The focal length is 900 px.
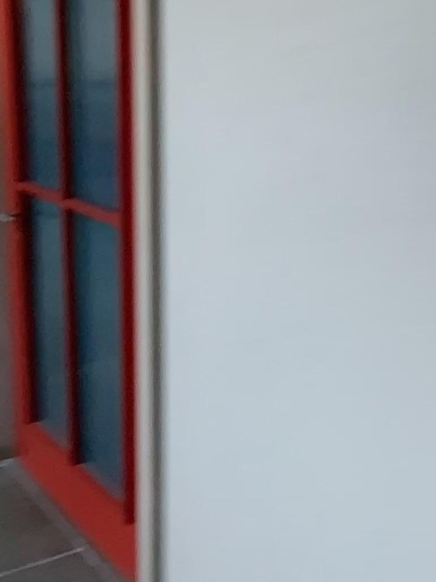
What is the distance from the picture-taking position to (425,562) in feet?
5.10

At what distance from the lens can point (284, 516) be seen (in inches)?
75.5

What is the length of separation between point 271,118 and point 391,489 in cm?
73

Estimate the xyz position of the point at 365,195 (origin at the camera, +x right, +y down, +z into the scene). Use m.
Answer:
(0.25, -0.16, 1.55)

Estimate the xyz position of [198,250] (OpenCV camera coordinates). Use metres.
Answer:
(-0.04, -0.09, 2.05)

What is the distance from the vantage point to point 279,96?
5.63 ft

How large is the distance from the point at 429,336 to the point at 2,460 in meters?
2.39

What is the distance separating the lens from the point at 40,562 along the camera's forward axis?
9.13 feet

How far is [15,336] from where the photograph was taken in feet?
11.1

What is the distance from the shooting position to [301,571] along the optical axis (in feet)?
6.20

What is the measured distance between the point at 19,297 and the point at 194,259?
141cm

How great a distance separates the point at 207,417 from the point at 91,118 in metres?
1.11

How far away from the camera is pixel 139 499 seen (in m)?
2.37

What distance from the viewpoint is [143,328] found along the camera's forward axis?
225 centimetres

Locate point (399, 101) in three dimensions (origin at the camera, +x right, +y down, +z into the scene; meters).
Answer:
(0.29, -0.30, 1.44)

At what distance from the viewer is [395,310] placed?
1.53m
